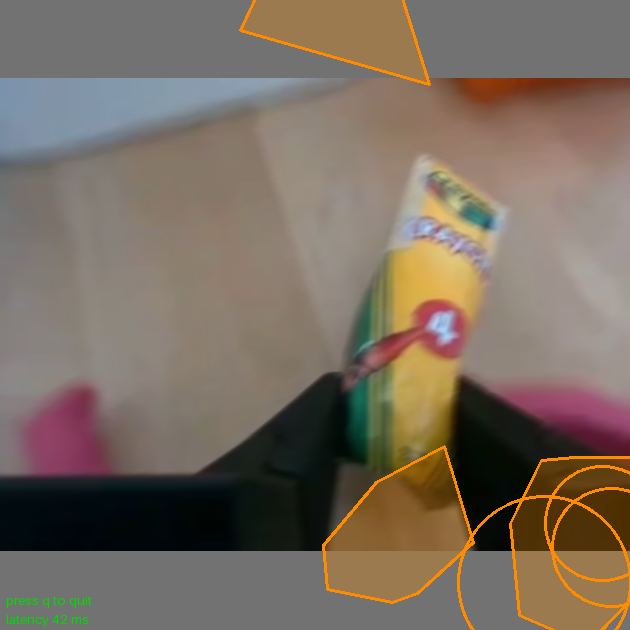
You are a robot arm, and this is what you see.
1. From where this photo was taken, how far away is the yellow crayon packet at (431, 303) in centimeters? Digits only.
9.5
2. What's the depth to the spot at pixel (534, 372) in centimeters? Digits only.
12.3
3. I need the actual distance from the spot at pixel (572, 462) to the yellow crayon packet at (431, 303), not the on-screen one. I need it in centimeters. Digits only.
4.5
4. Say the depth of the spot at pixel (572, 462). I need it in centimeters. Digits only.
5.9
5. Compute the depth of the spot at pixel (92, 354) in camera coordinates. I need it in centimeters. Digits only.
12.5
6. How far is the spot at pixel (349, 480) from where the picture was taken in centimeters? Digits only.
10.7
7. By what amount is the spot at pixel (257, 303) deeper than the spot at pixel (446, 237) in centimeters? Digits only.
3.0
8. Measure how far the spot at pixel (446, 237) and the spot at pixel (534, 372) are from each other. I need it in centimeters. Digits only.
5.3
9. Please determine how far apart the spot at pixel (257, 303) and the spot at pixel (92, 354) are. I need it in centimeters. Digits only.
4.8
